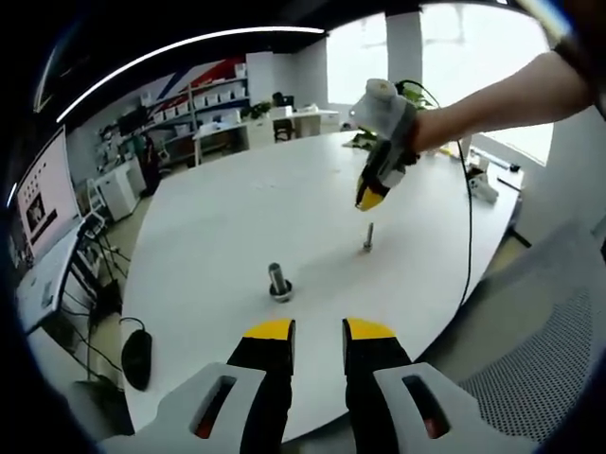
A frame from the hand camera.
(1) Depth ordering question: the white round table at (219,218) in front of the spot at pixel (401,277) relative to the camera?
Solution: No.
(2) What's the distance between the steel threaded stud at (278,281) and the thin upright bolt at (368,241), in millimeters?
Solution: 180 millimeters.
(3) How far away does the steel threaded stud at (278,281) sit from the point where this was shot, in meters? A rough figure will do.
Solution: 0.28 meters.
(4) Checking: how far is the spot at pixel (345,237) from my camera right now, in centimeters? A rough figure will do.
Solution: 41 centimeters.
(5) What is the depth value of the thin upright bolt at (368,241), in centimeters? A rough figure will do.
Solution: 36 centimeters.
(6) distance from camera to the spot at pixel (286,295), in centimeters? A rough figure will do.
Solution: 29 centimeters.
